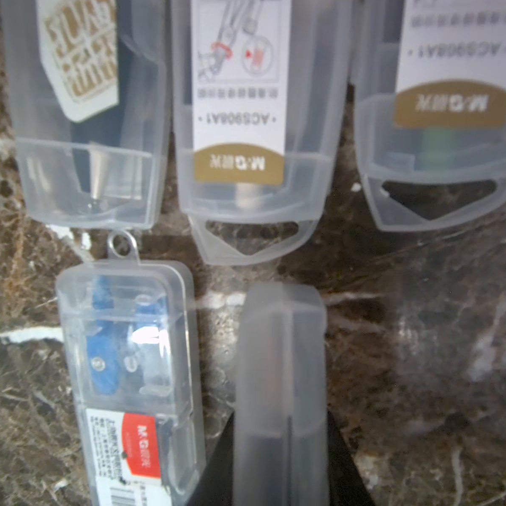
**How far must the fingertips go to be at the red label located at (141, 445) in inches? Answer in JSON.**
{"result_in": 1.9}

